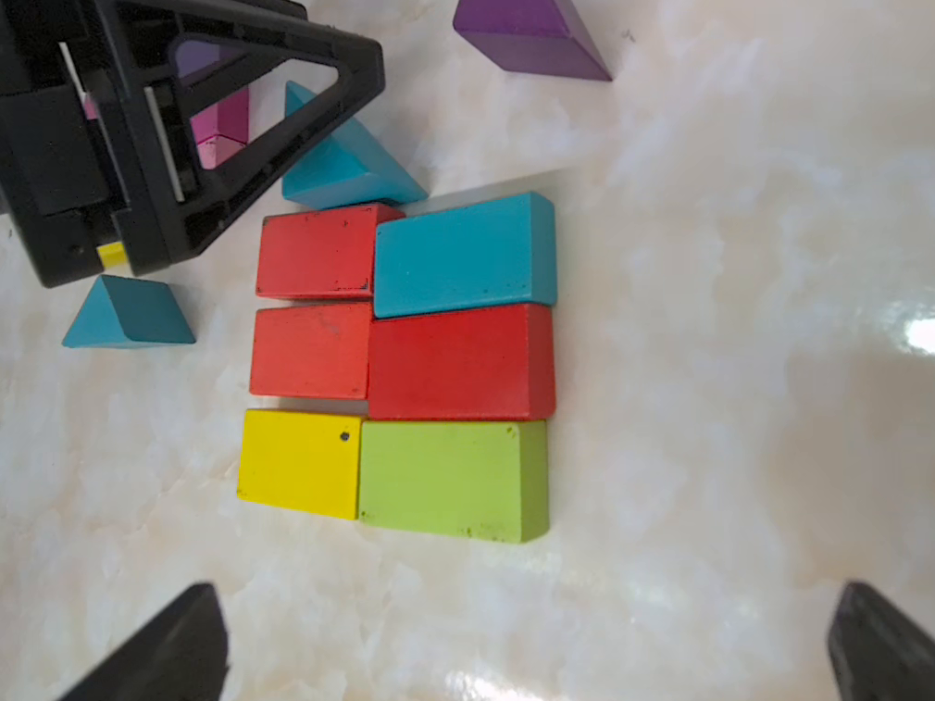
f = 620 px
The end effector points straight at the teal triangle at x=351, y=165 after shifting 2.3 in to the left and 1.1 in up.
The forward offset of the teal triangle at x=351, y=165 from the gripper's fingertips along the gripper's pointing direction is 5.1 in.
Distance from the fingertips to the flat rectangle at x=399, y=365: 4.4 in.
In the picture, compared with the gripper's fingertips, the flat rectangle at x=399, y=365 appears higher.
